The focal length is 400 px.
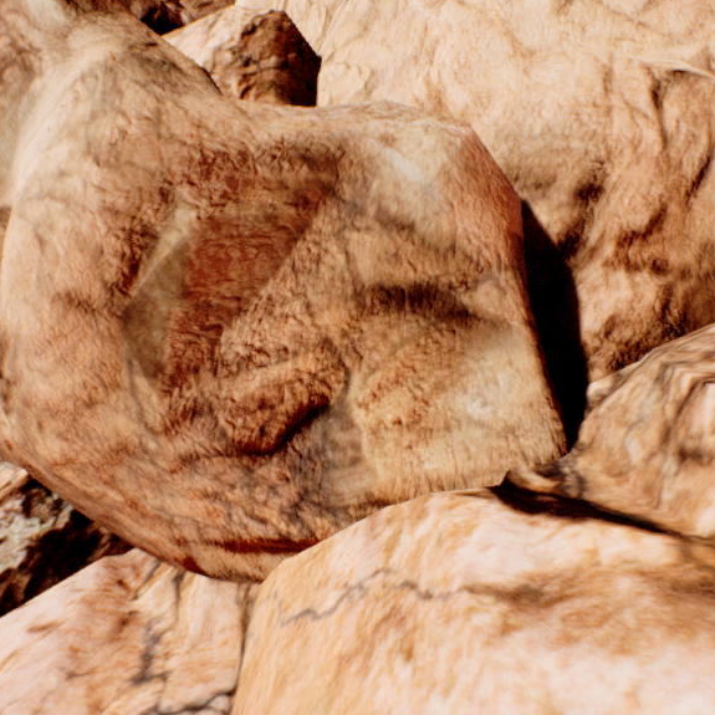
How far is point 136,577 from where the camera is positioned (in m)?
6.50

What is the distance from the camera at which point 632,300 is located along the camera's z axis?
5935 millimetres

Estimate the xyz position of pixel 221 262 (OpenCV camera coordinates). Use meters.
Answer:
(-1.67, -1.16, 4.81)

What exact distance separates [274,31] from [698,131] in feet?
26.0

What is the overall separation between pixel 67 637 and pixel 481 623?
576cm

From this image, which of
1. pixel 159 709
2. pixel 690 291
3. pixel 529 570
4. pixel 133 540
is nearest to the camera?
pixel 529 570

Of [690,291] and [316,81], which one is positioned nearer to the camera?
[690,291]

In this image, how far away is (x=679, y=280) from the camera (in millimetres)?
5857

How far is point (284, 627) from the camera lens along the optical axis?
403 centimetres

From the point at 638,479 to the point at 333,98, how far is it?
848cm

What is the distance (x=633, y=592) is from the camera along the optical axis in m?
2.34

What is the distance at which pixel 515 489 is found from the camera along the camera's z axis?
439 centimetres

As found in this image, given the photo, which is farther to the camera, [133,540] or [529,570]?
[133,540]

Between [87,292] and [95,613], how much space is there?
464cm

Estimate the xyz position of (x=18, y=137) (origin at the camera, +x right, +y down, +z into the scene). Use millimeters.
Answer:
(-5177, -3352, 5813)

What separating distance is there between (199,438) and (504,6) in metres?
8.90

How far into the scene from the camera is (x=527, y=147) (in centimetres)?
624

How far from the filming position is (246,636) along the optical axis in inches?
198

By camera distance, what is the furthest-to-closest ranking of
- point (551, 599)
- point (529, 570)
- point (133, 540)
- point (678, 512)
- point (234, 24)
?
point (234, 24)
point (133, 540)
point (678, 512)
point (529, 570)
point (551, 599)

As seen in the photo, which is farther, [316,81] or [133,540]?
[316,81]

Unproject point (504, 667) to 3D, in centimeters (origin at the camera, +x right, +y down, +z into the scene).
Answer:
(76, 162, 214)

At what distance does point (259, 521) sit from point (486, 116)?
705 cm

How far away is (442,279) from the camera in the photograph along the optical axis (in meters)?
5.18
